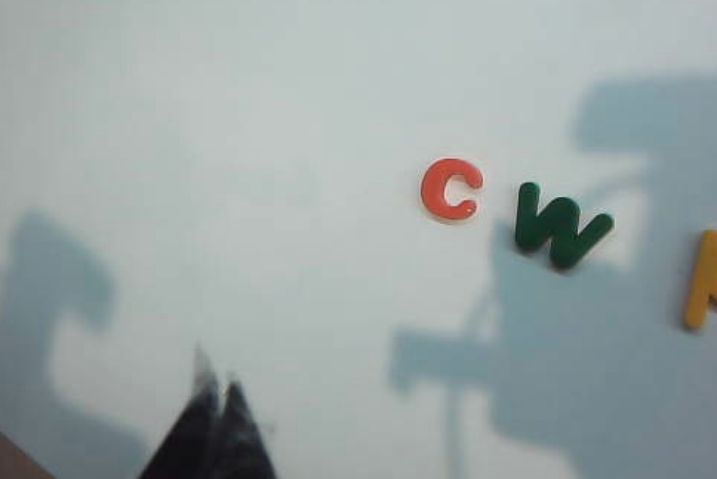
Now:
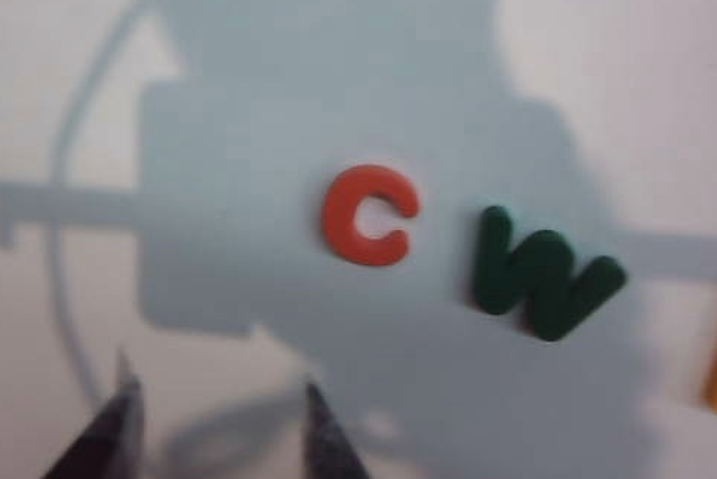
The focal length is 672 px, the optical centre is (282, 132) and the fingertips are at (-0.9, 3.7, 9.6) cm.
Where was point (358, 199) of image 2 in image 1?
[444, 180]
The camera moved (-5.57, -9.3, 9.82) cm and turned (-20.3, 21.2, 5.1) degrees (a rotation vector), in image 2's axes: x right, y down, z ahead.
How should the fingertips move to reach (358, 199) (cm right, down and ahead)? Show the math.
In image 1: (444, 180)
Lens distortion: small
With the camera's turn undone = (444, 180) rotated by (20.3, -21.2, -5.1) degrees = (183, -68)
Shift in y = -68 - 199 = -267 px
Pixels from centre = -68 - 132 = -200 px
Depth = (focal length * move down - pixels from centre * move ahead) / shift = (672 * (-9.3) - (-200) * 9.82) / (-267) = (-6249.6 - (-1964)) / (-267) = -4285.6 / (-267) = 16.1 cm
Right of the camera = (x - centre x) * depth / focal length = (358 - 282) * 16.1 / 672 = 1.8 cm
Down from the camera = (y - centre y) * depth / focal length = (199 - 132) * 16.1 / 672 = 1.6 cm
From the fingertips = (right, down, depth) - fingertips = (1.8, 1.6, 16.1) - (-0.9, 3.7, 9.6) = (2.7, -2.1, 6.5) cm
Between the fingers? no
